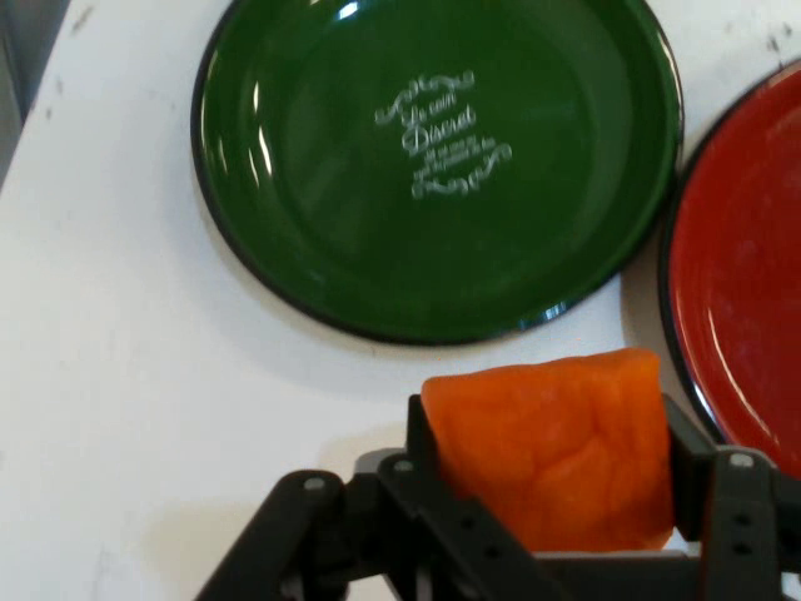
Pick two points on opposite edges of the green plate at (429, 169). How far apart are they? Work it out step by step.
Actual size ≈ 21.3 cm
Edge pixels: (197, 171), (673, 171)
Apparent size = 673 − 197 = 476 px
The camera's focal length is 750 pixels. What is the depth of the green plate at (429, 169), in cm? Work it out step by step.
Distance = focal length × actual size / apparent size = 750 × 21.3 / 476 = 33.6 cm
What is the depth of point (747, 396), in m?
0.326
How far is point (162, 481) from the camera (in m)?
0.343
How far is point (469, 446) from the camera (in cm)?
15.0
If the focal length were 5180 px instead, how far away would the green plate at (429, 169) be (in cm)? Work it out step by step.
Distance = focal length × actual size / apparent size = 5180 × 21.3 / 476 = 231.8 cm
